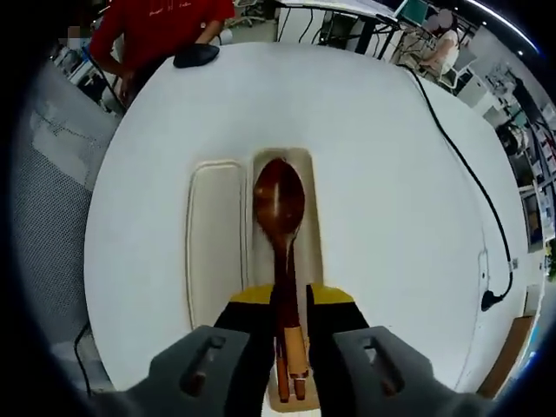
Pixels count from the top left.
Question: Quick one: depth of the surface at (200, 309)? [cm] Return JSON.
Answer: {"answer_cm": 12.4}

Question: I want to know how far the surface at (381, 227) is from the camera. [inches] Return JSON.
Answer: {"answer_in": 6.3}

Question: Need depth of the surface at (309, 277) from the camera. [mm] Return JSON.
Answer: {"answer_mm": 133}

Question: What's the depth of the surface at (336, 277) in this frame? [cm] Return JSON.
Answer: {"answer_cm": 14.2}

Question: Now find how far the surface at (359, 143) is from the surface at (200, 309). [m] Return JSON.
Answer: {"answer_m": 0.231}

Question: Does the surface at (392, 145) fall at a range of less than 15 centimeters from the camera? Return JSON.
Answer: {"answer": false}

